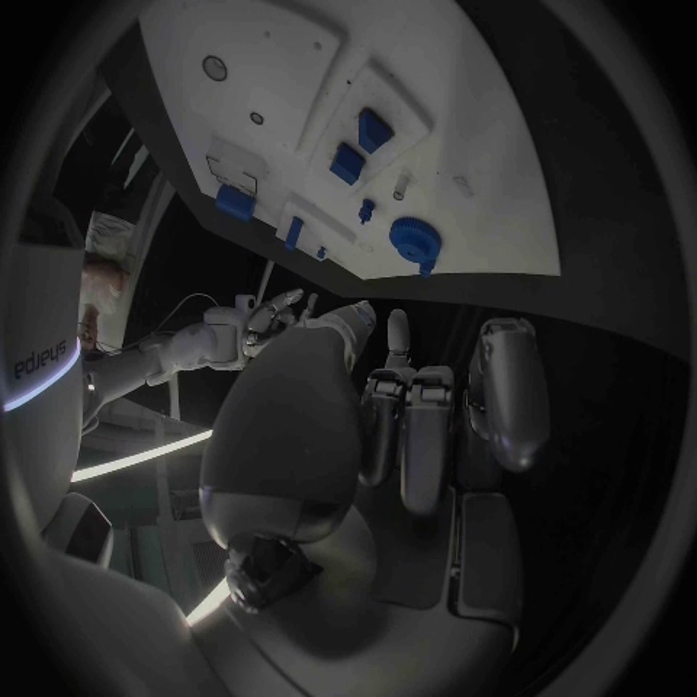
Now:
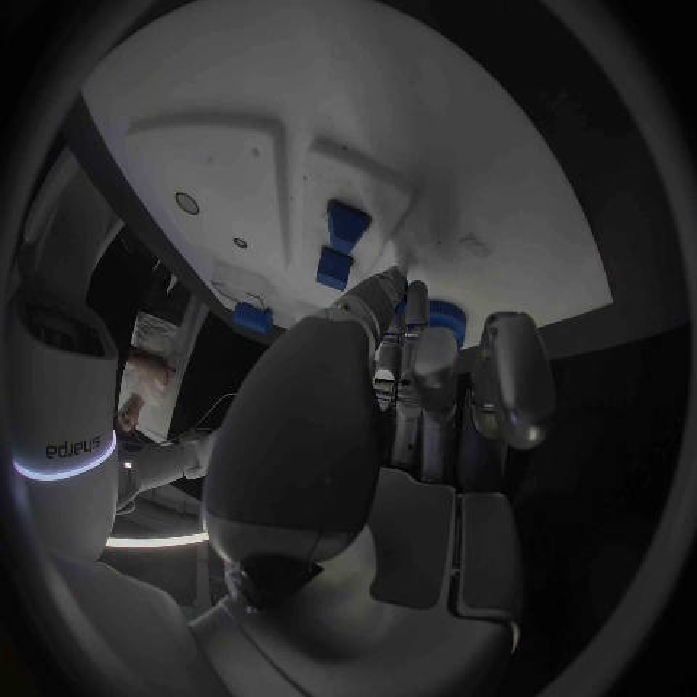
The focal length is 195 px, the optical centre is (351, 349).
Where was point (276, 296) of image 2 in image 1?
[267, 184]
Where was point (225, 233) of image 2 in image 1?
[244, 106]
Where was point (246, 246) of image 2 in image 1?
[261, 122]
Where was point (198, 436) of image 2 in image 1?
[160, 339]
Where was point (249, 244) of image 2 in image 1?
[265, 121]
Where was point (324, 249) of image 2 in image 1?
[342, 145]
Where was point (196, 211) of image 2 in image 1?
[222, 78]
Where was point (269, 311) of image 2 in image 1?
[254, 199]
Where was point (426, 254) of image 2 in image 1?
[424, 178]
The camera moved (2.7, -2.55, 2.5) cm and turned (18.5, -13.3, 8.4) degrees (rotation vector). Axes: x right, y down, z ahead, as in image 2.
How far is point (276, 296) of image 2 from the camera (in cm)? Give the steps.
Same point in image 1: (267, 184)
Lens distortion: too large to triangulate
Depth ≈ 23.7 cm
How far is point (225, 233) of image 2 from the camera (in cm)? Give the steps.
Same point in image 1: (244, 106)
Lens distortion: too large to triangulate
Depth ≈ 12.3 cm
